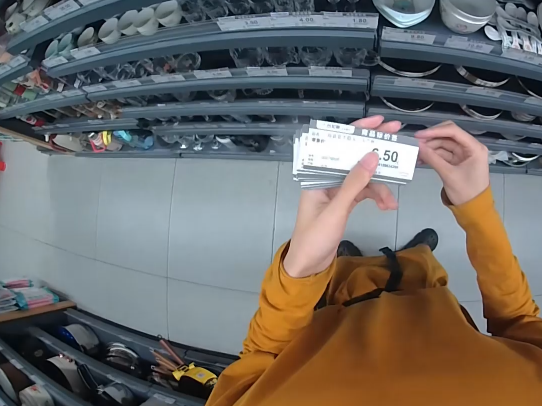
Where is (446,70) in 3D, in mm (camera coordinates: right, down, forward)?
(439, -337, 635)

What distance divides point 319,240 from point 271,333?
0.567 feet

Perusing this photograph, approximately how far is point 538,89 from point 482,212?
2.148ft

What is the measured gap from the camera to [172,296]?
1.679 meters

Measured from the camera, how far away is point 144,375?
1.461 metres

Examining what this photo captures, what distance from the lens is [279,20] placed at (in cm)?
48.1

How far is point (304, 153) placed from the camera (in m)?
0.248

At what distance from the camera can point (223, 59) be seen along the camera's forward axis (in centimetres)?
71.1

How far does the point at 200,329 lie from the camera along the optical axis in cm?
165.8

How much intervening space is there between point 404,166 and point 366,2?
412 mm

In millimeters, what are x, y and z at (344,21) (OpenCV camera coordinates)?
(120, -316, 454)

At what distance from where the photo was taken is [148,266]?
1.689 meters

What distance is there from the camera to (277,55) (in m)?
0.681

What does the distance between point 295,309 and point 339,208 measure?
13.6 centimetres

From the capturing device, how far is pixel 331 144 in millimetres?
247

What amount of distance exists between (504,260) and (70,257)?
2449 mm

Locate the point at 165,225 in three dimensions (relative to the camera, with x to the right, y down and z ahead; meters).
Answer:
(-0.609, 0.133, 1.690)
